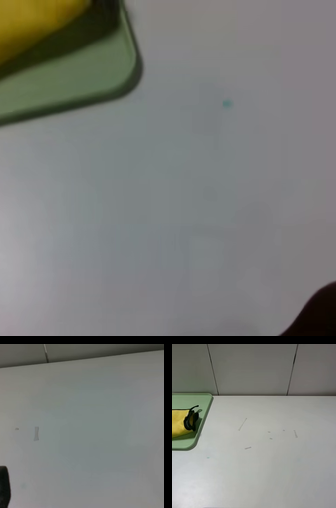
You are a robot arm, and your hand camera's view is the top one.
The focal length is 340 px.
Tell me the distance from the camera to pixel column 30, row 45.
32.6 cm
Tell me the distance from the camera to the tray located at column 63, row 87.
32.4 cm
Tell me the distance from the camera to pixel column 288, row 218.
30.8 cm
